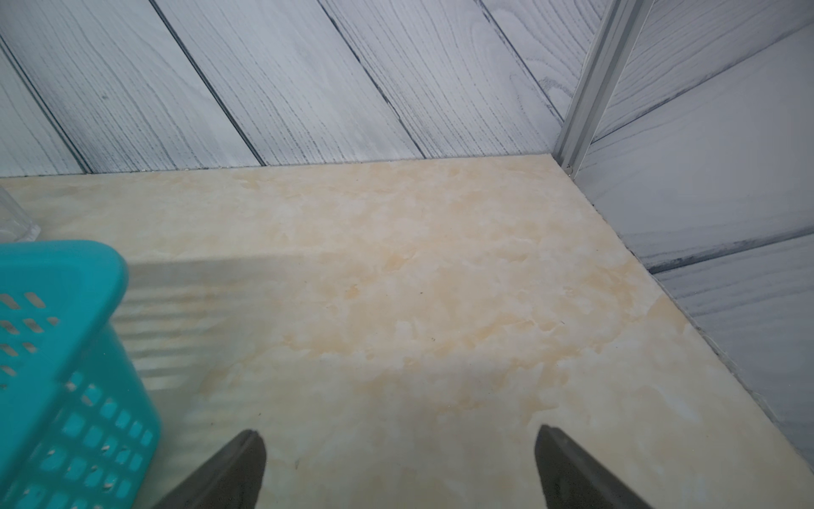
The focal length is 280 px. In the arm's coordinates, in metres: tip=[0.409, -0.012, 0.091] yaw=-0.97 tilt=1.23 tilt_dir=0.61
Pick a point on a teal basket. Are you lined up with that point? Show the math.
Teal basket: at (66, 272)
Where the gripper would land if lowered vertically: (403, 481)
Gap right in the picture: about -0.138 m
Gap up in the picture: about 0.048 m
Picture right, in the arm's axes = (cos(yaw), sin(yaw)) = (cos(-0.97), sin(-0.97)) = (0.565, -0.825)
Picture up, in the arm's axes = (-sin(yaw), cos(yaw)) = (0.825, 0.565)
Move = gap right * picture right + gap up * picture up = -0.138 * (0.565, -0.825) + 0.048 * (0.825, 0.565) = (-0.038, 0.141) m
Target = tip + move = (0.409, -0.012) + (-0.038, 0.141) = (0.371, 0.129) m
Length of the move = sqrt((-0.038)^2 + 0.141^2) = 0.146 m
Lined up (within 0.02 m)? 0.146 >= 0.02, so no
